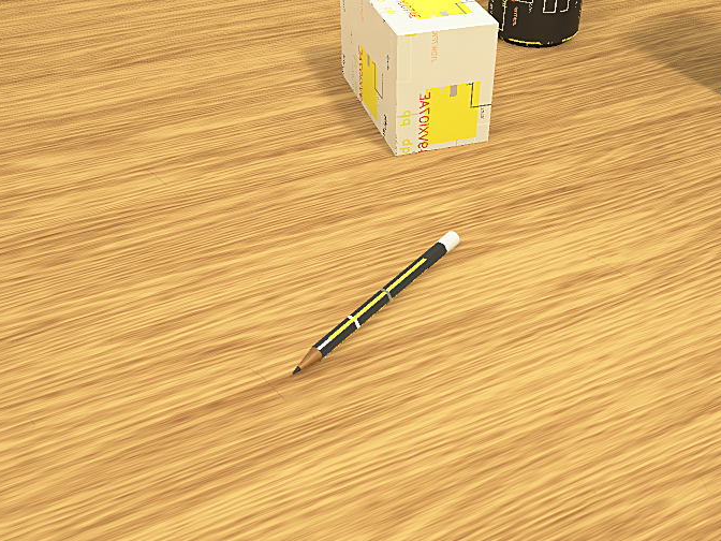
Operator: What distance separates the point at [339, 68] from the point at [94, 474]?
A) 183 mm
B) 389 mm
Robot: B
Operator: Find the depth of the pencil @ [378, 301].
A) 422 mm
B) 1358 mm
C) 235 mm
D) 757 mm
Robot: A
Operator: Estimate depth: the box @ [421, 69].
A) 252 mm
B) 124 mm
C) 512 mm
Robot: C
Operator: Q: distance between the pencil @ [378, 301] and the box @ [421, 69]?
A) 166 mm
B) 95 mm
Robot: A
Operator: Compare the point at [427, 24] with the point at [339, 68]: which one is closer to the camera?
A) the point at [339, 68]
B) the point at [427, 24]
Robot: B
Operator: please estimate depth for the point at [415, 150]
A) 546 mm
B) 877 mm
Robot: A
